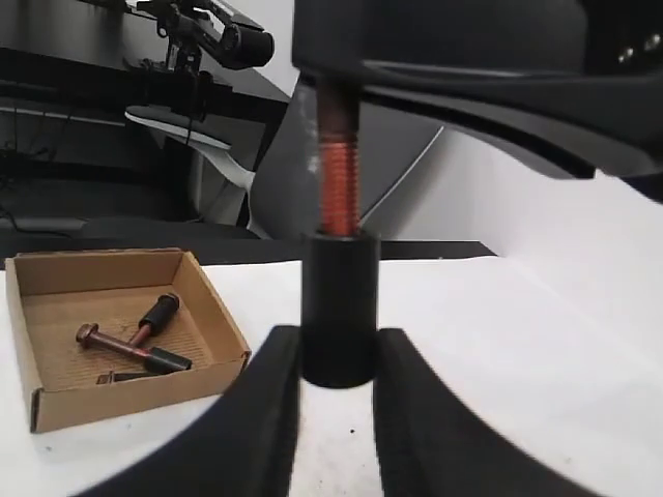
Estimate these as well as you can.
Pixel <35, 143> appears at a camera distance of 221.2 centimeters.
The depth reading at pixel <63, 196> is 196.6 centimeters.
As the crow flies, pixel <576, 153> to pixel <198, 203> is 204.8 centimeters.
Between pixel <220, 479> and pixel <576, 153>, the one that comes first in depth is pixel <220, 479>.
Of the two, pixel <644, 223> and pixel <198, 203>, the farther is pixel <198, 203>.
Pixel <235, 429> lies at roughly 7.4 centimeters from the camera.
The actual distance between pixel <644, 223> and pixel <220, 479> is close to 79.2 centimeters.
